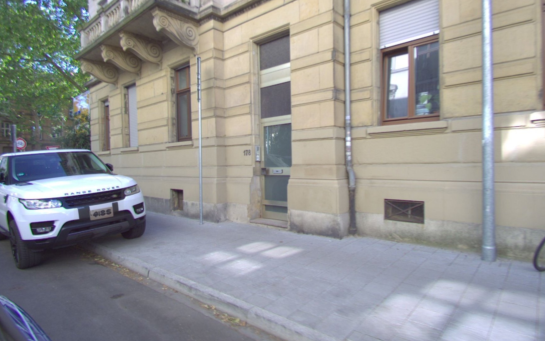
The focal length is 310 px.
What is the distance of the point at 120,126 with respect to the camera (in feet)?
35.0

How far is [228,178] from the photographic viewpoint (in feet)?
24.2

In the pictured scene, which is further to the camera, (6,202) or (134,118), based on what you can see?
(134,118)

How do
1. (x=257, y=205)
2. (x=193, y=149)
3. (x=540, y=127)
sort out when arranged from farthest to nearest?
(x=193, y=149), (x=257, y=205), (x=540, y=127)

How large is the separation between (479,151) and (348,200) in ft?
6.82

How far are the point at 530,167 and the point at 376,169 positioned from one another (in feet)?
6.79

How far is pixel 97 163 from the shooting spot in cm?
658

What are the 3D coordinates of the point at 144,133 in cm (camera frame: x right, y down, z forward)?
(-394, -111, 957)

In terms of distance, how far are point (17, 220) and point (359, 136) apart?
5.49 meters

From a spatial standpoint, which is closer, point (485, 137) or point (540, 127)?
point (540, 127)

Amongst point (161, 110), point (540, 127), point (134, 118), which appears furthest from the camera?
point (134, 118)

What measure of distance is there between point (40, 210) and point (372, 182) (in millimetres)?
5261

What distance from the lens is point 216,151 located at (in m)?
7.27

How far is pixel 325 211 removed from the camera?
18.0 ft

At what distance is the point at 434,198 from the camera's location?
4753 mm

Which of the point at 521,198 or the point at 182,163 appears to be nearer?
the point at 521,198

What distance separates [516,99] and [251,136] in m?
4.64

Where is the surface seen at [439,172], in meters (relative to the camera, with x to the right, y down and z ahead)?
(2.56, 0.03, 4.80)

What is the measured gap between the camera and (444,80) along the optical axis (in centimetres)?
481

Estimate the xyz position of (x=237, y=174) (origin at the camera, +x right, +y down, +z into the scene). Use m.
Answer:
(-0.80, 0.09, 7.16)

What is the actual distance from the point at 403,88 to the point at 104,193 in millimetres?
5364

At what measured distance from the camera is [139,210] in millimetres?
5717

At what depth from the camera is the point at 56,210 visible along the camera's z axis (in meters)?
4.54
